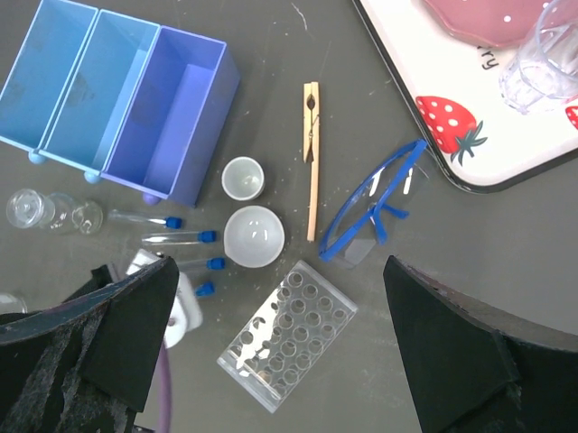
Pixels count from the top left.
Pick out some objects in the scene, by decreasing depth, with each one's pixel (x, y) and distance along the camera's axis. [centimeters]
- blue plastic drawer: [168, 137], 42.0 cm
- plastic tube with blue cap: [175, 237], 40.9 cm
- blue plastic drawer: [41, 74], 40.7 cm
- plastic tube with blue cap: [168, 222], 40.3 cm
- blue plastic drawer: [88, 122], 40.3 cm
- wooden test tube clamp: [311, 90], 39.5 cm
- white ceramic bowl: [243, 179], 38.8 cm
- strawberry print tray: [450, 85], 38.6 cm
- white ceramic bowl: [253, 236], 38.4 cm
- clear plastic well plate: [305, 313], 38.0 cm
- pink plate: [499, 23], 37.3 cm
- clear glass bottle: [60, 213], 36.3 cm
- blue safety glasses: [360, 224], 34.9 cm
- clear glass cup: [542, 76], 30.7 cm
- white plastic device: [186, 314], 23.4 cm

